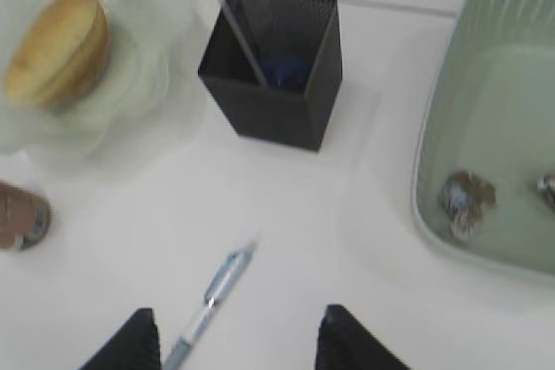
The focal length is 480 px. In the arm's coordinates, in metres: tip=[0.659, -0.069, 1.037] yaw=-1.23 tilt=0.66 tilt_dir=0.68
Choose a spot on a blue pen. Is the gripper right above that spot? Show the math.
Blue pen: at (236, 261)
Where the gripper would land: (314, 313)
Error right in the picture ~ -0.059 m
Error up in the picture ~ 0.041 m
Picture right, in the arm's axes = (cos(yaw), sin(yaw)) = (cos(-1.23), sin(-1.23)) = (0.334, -0.942)
Picture up, in the arm's axes = (-sin(yaw), cos(yaw)) = (0.942, 0.334)
Move = error right * picture right + error up * picture up = -0.059 * (0.334, -0.942) + 0.041 * (0.942, 0.334) = (0.019, 0.069) m
Target = tip + move = (0.659, -0.069) + (0.019, 0.069) = (0.678, 0.000) m
Distance to move = sqrt(0.019**2 + 0.069**2) = 0.072 m
Lined up (within 0.02 m)? 0.072 >= 0.02, so no
